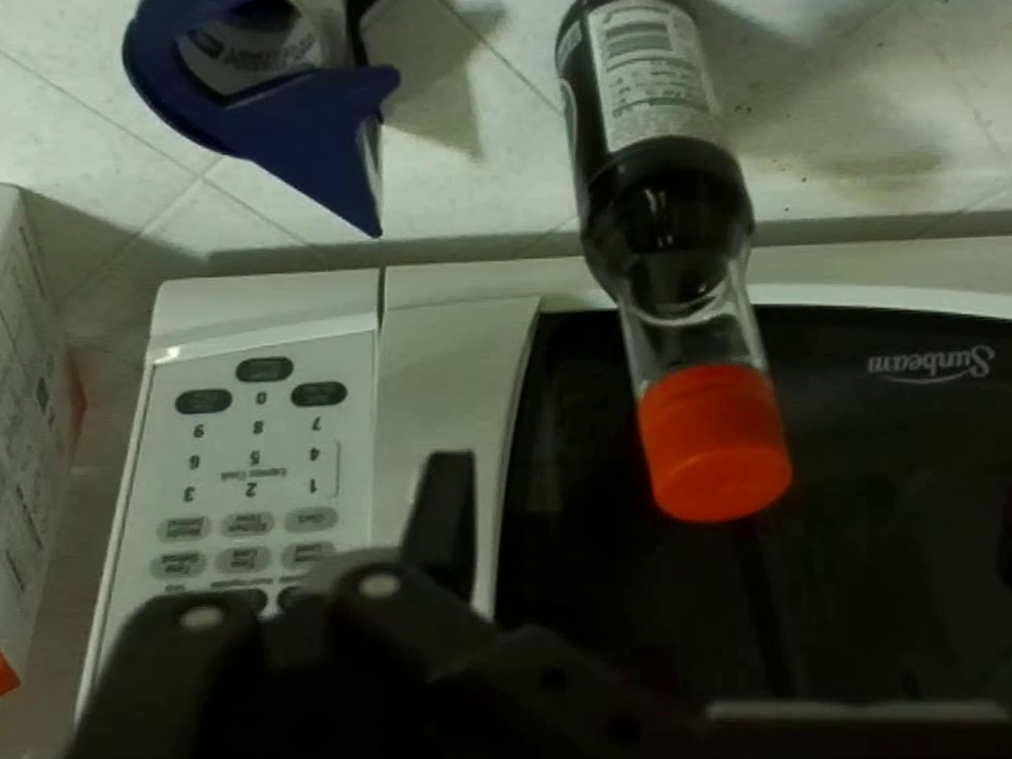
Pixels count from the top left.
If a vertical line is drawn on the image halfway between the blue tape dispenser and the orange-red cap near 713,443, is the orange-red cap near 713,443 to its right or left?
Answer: right
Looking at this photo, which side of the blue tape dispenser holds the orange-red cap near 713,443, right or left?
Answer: right
